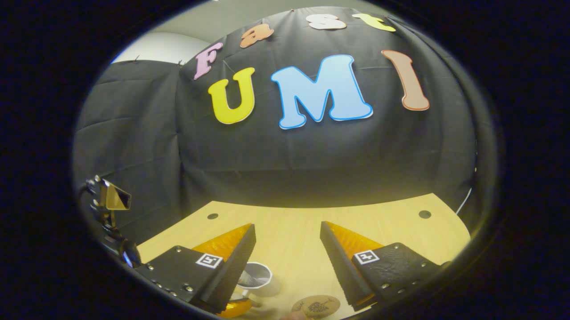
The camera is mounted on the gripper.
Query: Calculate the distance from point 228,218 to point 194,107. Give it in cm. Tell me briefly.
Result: The vector from point 228,218 to point 194,107 has a length of 81 cm.
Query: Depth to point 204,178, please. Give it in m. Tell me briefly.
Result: The distance from the camera to point 204,178 is 0.82 m.
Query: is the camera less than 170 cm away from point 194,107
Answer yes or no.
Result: yes
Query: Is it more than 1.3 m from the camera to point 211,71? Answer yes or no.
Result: no
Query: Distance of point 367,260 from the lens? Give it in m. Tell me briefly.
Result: The range from the camera to point 367,260 is 0.06 m.
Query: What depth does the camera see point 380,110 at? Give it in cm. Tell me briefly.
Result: The distance from the camera to point 380,110 is 37 cm.
